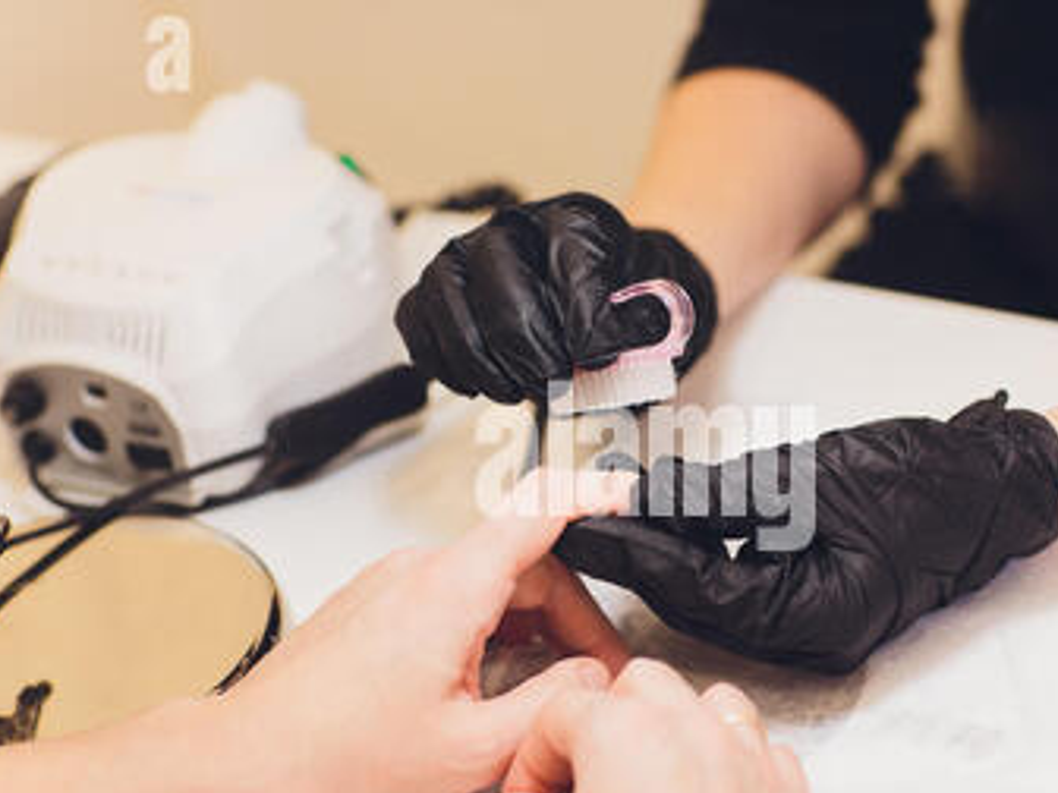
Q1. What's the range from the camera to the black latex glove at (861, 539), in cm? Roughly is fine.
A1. about 74 centimetres

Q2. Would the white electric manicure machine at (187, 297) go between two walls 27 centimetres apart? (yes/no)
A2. yes

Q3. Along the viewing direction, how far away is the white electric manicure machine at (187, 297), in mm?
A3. about 820 millimetres

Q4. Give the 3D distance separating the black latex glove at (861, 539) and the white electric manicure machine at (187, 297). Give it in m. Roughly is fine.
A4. about 0.29 metres

